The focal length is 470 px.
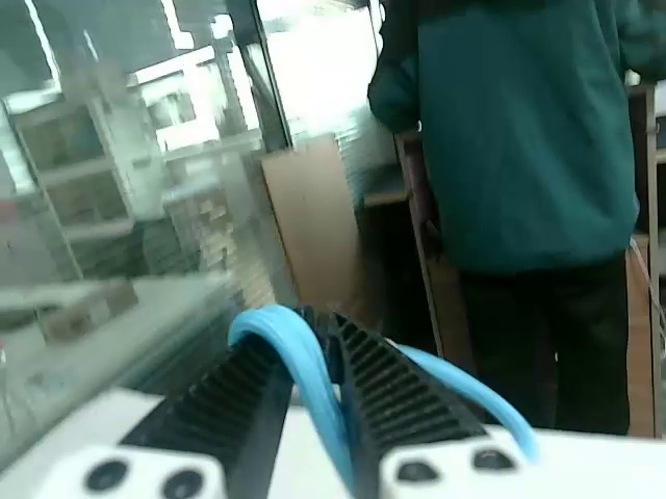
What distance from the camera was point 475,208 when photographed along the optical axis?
0.806 meters

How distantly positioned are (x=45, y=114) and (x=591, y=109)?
789 mm

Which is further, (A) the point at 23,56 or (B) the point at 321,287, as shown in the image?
(B) the point at 321,287

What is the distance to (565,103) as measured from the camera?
27.19 inches

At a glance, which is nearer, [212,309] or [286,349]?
[286,349]

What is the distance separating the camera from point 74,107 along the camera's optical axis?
72.6cm

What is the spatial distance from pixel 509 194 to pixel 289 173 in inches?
21.66

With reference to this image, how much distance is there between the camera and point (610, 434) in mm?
901

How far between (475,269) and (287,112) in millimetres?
638

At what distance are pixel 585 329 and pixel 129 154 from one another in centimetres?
84.9

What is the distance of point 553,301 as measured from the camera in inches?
33.20

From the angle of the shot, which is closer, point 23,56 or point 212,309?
point 23,56

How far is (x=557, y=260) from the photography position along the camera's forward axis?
0.768m

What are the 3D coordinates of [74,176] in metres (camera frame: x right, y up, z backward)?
(-0.386, 0.102, -0.719)

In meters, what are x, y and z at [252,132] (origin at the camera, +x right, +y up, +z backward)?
(-0.177, 0.257, -1.095)

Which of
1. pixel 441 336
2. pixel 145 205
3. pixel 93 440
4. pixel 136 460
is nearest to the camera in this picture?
pixel 136 460

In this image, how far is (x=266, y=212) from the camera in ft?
3.628

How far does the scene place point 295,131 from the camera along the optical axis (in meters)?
1.232

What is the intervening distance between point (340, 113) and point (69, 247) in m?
0.965

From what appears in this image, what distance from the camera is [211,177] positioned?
972 mm

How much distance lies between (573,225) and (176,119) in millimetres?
727

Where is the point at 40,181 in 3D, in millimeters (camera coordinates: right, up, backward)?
(-411, 88, -675)

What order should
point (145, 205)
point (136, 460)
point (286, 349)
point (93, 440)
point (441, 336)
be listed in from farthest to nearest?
point (441, 336), point (145, 205), point (93, 440), point (286, 349), point (136, 460)
